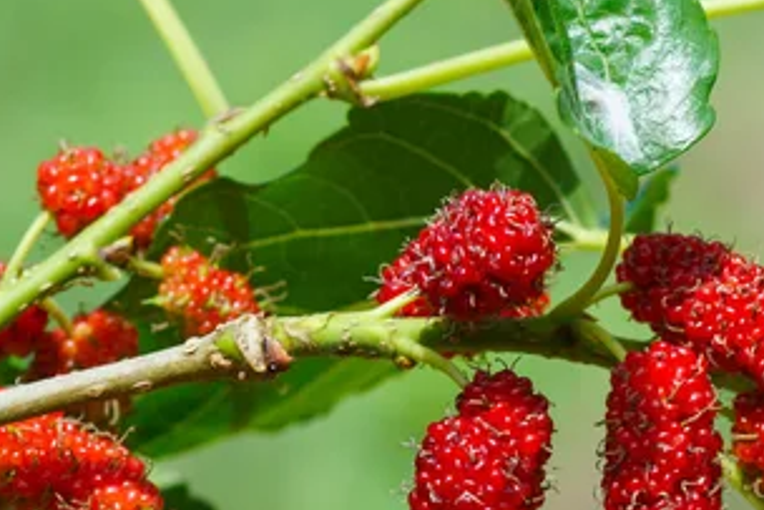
Question: How far away from the viewer does the green leaf at x=340, y=244 sit?
Answer: approximately 26.3 centimetres

